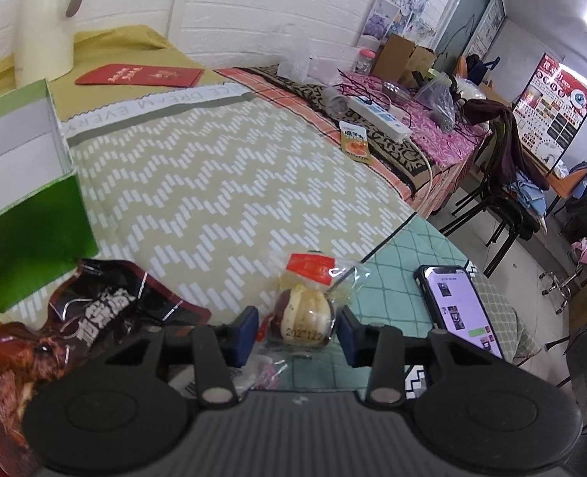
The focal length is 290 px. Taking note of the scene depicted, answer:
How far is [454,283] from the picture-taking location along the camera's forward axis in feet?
0.783

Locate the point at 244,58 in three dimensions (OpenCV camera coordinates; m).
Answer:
(-0.156, -0.556, 0.752)

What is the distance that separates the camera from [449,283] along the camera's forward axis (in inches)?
9.30

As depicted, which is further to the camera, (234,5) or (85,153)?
(234,5)

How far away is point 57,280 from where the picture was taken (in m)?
0.140

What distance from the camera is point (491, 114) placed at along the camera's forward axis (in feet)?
3.737

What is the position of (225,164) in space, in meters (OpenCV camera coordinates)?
(-0.065, -0.070, 0.263)

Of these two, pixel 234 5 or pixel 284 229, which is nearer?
pixel 284 229

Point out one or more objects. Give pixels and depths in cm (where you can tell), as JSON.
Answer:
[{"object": "wrapped round pastry", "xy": [303, 318], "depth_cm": 13.9}, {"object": "small orange packet", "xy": [354, 139], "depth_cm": 56.5}, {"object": "red booklet", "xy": [138, 75], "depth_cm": 36.3}, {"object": "phone", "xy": [459, 306], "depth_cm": 22.0}, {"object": "green box", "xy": [28, 171]}, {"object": "dark snack bag", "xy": [101, 306], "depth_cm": 12.1}]

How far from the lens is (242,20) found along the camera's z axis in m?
0.638

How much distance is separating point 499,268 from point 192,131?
205.5 centimetres

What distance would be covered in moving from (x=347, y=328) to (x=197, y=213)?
151mm

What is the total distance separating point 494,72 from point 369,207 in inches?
135.88

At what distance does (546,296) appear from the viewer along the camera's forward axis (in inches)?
63.64

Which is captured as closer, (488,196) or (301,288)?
(301,288)

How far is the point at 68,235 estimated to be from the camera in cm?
13.2

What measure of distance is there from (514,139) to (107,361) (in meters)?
1.678

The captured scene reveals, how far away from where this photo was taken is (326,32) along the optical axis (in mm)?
884
